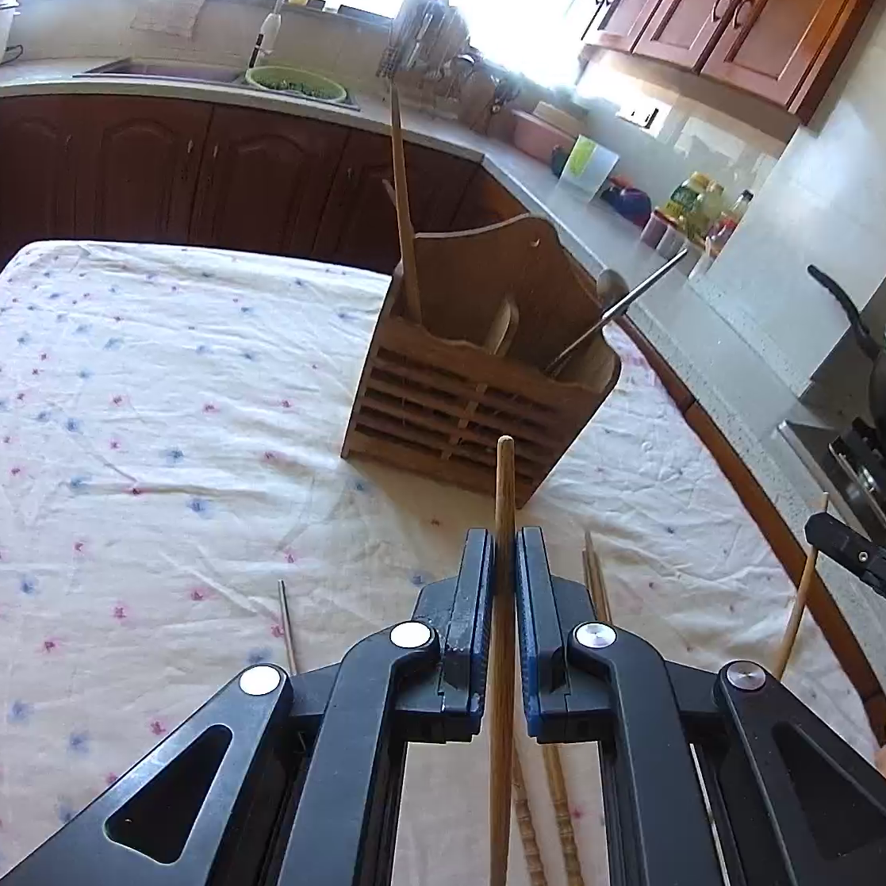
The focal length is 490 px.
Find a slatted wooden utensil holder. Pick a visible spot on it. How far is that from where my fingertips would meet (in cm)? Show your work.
Where the fingertips would meet: at (497, 546), depth: about 13.1 cm
Slatted wooden utensil holder: at (435, 400), depth: about 30.2 cm
Ahead = object depth - fingertip depth = 30.2 - 13.1 = 17.1 cm
Right of the fingertips: about -3.8 cm
Down from the fingertips: about -4.6 cm
Straight-line distance = sqrt(ahead^2 + right^2 + down^2) = sqrt(17.1^2 + (-3.8)^2 + (-4.6)^2) = 18.1 cm
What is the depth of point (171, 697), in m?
0.17
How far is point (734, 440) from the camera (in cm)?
55.7
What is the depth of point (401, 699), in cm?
6.3
